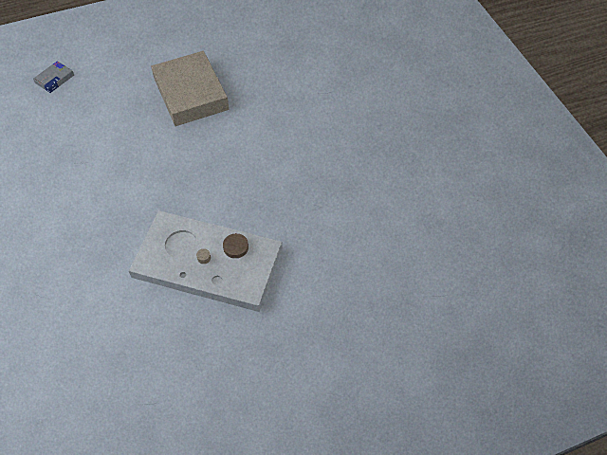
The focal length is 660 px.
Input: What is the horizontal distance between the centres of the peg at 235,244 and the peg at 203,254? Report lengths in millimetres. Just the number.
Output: 44
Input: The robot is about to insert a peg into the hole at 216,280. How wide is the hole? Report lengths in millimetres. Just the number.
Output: 14
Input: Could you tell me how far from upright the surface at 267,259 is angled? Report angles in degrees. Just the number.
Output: 90
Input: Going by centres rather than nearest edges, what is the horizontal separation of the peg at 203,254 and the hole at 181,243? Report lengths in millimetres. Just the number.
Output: 39
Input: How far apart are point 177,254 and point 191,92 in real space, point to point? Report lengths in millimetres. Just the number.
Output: 281
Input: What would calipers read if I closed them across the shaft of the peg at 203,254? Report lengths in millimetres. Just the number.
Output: 18
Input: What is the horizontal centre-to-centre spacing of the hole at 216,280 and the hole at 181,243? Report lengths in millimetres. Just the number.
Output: 75
